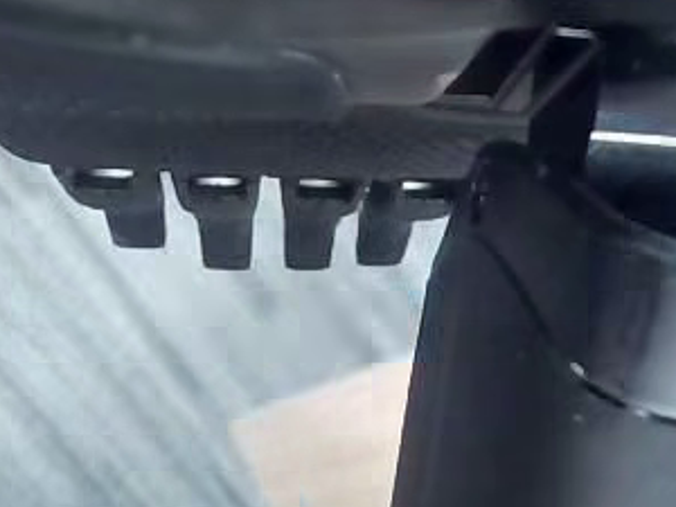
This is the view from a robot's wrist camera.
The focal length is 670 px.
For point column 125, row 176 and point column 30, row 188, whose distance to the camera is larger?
point column 30, row 188
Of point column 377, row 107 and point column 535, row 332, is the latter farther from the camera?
nope
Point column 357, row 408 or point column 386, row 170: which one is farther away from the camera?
point column 357, row 408
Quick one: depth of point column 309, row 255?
15.4 cm
